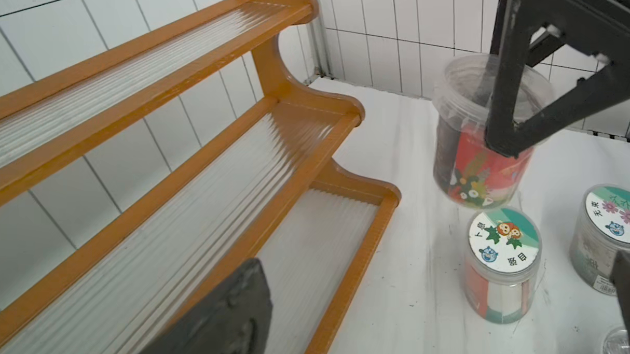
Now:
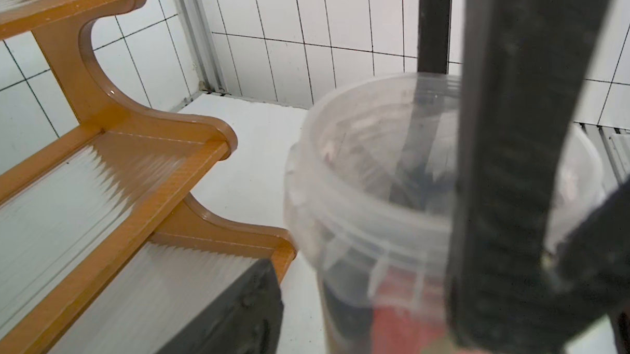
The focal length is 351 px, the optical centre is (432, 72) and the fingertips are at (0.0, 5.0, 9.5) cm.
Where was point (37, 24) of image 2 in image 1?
[271, 34]
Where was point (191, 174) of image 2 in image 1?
[338, 136]
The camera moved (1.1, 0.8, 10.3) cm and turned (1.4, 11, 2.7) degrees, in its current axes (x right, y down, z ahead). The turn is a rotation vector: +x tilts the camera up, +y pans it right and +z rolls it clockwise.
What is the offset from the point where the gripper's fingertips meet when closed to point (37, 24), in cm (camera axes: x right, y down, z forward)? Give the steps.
In image 1: (271, 34)
Lens distortion: small
Without the rotation = (271, 34) rotated by (-1.4, -11, -2.7) degrees = (179, 49)
Disparity in x = 179 - 37 = 142 px
Pixels from centre = 179 - 432 = -253 px
Depth = (focal length * move right - pixels from centre * move ahead) / disparity = (351 * 1.1 - (-253) * 10.3) / 142 = (386.1 - (-2605.9)) / 142 = 2992 / 142 = 21.1 cm
Right of the camera: about -23.9 cm
Down from the camera: about -2.7 cm
Offset = (right, down, depth) - fingertips = (-23.9, -2.7, 21.1) - (0.0, 5.0, 9.5) = (-23.9, -7.7, 11.6) cm
Between the fingers? no
